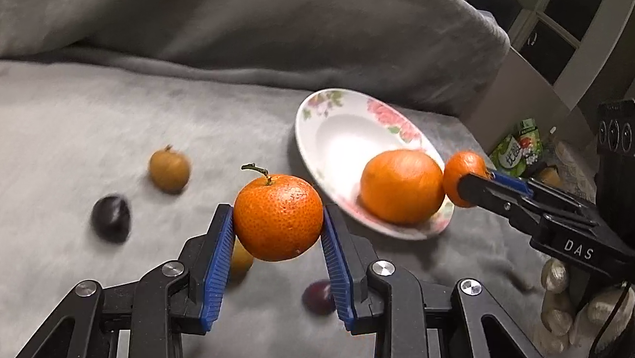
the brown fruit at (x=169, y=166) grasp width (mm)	30
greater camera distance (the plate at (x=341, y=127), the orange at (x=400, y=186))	plate
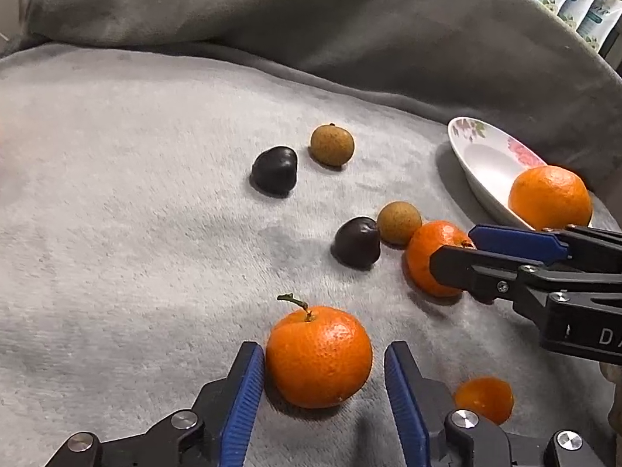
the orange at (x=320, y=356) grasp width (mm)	35
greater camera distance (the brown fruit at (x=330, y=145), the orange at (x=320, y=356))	brown fruit
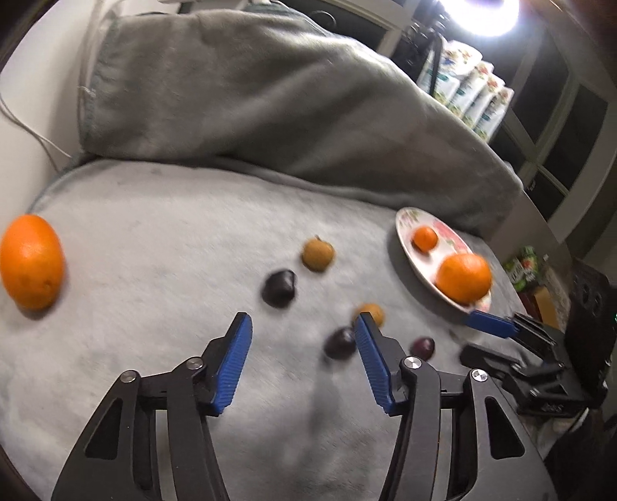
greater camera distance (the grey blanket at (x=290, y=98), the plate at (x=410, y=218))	plate
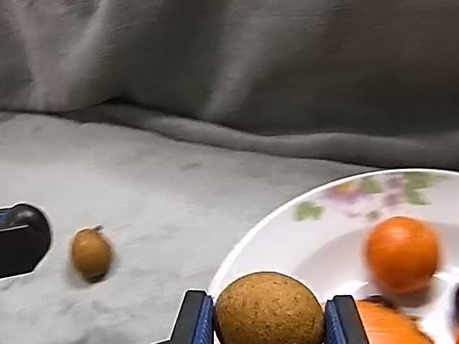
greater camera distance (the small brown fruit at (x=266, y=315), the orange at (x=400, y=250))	orange
